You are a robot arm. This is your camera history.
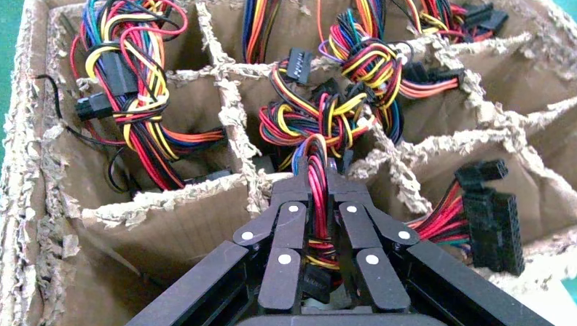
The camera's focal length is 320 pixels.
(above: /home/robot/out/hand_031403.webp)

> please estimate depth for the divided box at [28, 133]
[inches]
About 6.3 inches.
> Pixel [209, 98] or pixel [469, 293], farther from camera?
Pixel [209, 98].
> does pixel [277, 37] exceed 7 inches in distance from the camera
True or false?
True.
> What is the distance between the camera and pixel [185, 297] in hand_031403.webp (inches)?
About 3.1 inches.
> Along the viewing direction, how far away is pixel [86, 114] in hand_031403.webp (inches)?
About 7.4 inches.
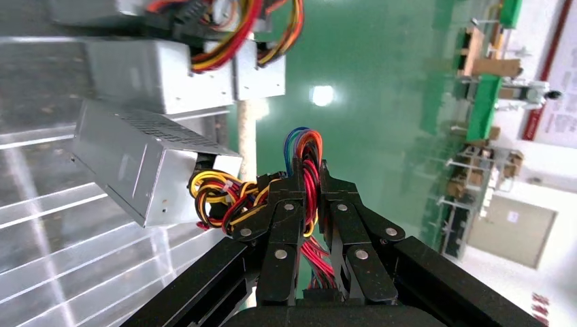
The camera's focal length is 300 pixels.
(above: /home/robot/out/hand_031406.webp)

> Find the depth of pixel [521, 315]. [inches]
About 2.8 inches.
